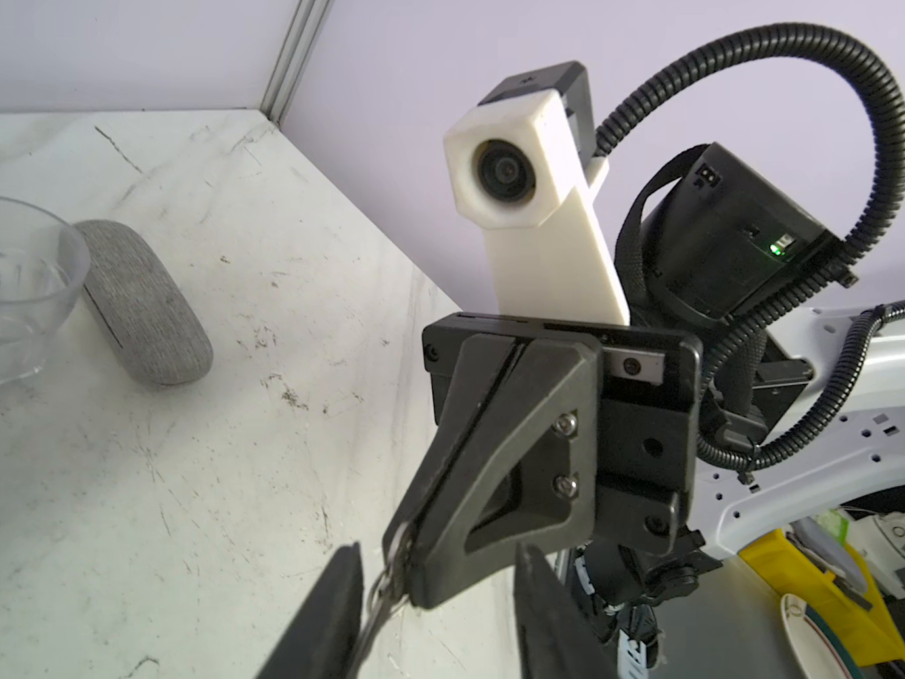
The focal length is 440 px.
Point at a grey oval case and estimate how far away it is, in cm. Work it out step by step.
Location: (142, 304)
Opposite edges: (88, 220), (184, 384)
Apparent size = √((184 − 88)² + (384 − 220)²) = 190 px
Real size ≈ 15.9 cm
Distance = focal length × real size ÷ apparent size = 440 × 15.9 ÷ 190 = 36.8 cm
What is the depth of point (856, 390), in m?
0.256
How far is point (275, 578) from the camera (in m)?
0.323
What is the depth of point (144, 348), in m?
0.334
